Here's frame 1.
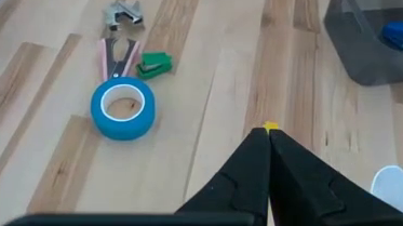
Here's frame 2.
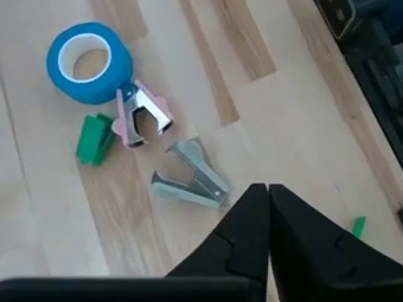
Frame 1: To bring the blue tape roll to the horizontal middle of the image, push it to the right.
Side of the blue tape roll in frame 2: left.
